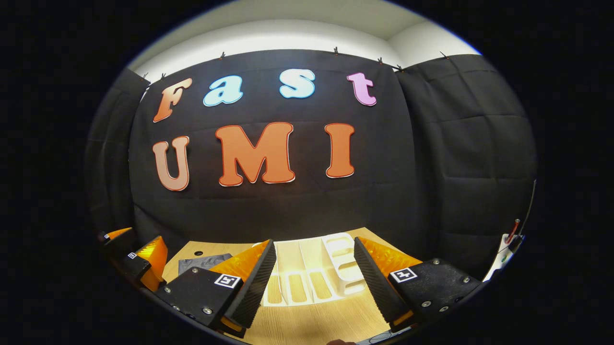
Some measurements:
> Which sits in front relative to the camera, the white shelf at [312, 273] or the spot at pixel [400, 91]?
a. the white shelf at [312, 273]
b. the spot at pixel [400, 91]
a
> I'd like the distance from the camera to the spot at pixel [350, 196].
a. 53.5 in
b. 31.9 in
b
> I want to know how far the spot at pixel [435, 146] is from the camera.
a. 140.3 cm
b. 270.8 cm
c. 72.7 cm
c
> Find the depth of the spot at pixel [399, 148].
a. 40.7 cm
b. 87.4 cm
b
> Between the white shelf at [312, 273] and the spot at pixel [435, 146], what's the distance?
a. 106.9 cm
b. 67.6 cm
a
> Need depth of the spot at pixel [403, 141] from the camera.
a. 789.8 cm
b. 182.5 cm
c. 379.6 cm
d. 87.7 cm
d
